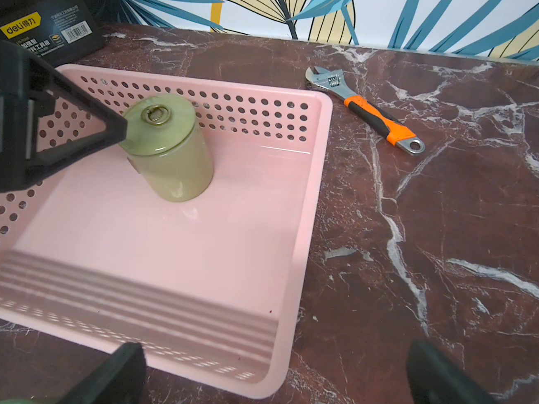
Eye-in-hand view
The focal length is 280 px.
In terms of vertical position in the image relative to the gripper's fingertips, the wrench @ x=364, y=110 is further up.
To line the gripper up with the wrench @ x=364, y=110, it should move 0.119 metres right and 0.018 metres up.
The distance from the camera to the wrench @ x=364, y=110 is 0.372 metres.
